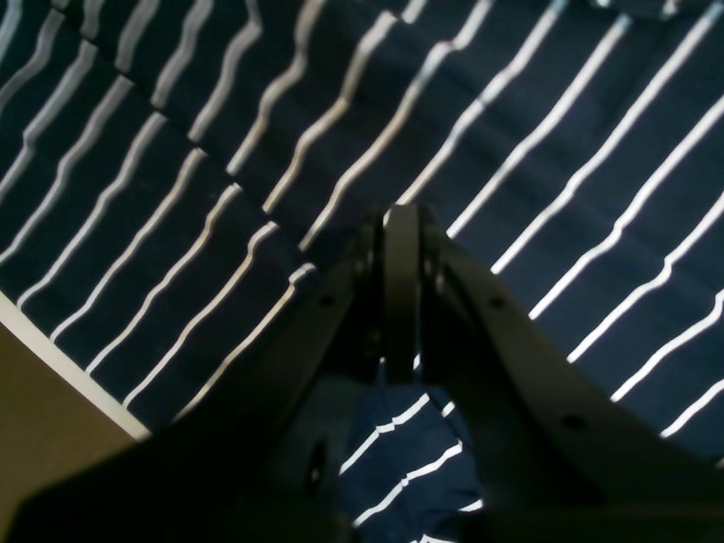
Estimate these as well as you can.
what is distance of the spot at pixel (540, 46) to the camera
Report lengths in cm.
~16.7 centimeters
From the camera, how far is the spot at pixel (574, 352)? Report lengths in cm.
~17.3 centimeters
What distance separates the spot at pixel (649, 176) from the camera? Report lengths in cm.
~16.0 centimeters
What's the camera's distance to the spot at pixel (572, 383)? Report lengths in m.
~0.059 meters
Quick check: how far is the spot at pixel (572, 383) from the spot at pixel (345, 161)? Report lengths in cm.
~15.5 centimeters
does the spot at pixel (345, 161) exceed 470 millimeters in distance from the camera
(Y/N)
N
